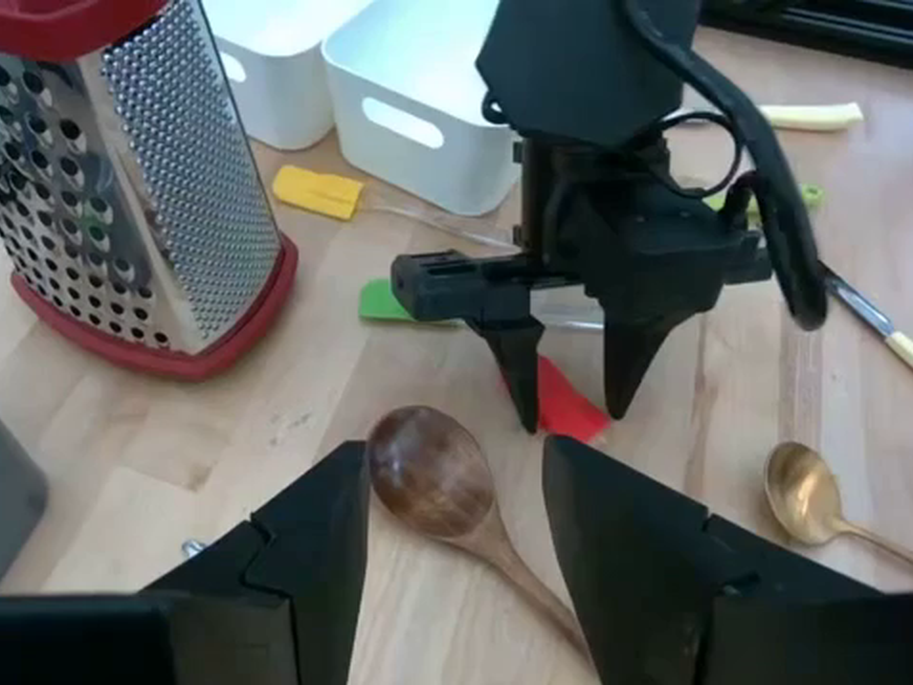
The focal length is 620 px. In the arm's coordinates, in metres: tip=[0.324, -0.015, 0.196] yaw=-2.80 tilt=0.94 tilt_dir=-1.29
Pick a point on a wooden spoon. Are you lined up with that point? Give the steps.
Wooden spoon: pixel (433, 485)
Spot straight below the gripper: (383, 644)
Offset right in the picture ~ 0.022 m
Offset up in the picture ~ 0.068 m
Picture right, in the arm's axes = (cos(yaw), sin(yaw)) = (cos(-2.80), sin(-2.80)) = (-0.942, -0.335)
Picture up, in the arm's axes = (-sin(yaw), cos(yaw)) = (0.335, -0.942)
Move = offset right * picture right + offset up * picture up = 0.022 * (-0.942, -0.335) + 0.068 * (0.335, -0.942) = (0.002, -0.071) m
Target = tip + move = (0.324, -0.015) + (0.002, -0.071) = (0.326, -0.086) m
Distance to move = sqrt(0.002**2 + (-0.071)**2) = 0.071 m
Lined up (within 0.02 m)? 0.071 >= 0.02, so no
